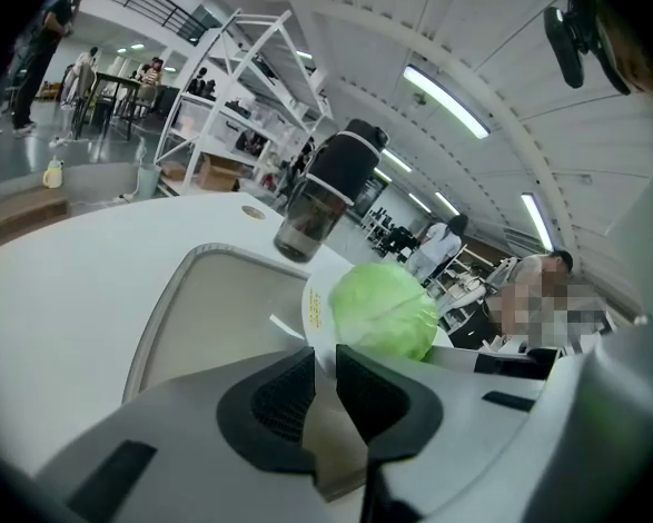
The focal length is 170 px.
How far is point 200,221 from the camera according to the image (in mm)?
223

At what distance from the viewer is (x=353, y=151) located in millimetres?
212

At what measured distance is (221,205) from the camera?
11.82 inches

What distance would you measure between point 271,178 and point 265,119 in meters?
1.27

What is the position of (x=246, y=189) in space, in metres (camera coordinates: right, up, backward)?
(-1.150, 1.031, -2.179)

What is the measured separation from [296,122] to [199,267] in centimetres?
290.7

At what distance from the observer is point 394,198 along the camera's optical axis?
5046mm

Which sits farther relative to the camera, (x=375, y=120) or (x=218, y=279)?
(x=375, y=120)

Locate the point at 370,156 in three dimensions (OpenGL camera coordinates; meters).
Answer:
(0.066, 0.156, -0.221)

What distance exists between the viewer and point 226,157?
4.513 feet

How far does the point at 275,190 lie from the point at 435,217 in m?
4.66

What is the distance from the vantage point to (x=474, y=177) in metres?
2.62

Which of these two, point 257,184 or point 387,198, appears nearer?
point 257,184

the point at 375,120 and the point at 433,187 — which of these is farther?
the point at 433,187

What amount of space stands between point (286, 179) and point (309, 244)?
277.8 centimetres

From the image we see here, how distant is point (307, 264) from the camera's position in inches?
12.50

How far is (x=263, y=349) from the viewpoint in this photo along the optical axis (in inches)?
5.46
